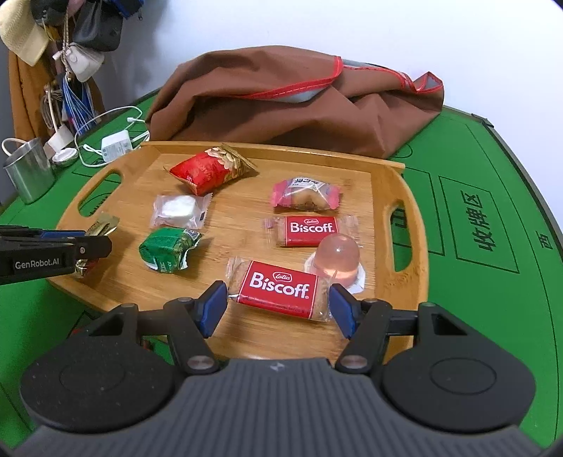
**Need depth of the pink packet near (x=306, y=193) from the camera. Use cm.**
24.4 centimeters

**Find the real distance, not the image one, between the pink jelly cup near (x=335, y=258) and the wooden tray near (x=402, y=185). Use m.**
0.117 meters

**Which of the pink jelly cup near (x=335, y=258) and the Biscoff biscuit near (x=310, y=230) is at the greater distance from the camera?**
the Biscoff biscuit

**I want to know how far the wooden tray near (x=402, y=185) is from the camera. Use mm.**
237 millimeters

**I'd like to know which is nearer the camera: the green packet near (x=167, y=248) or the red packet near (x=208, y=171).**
the green packet

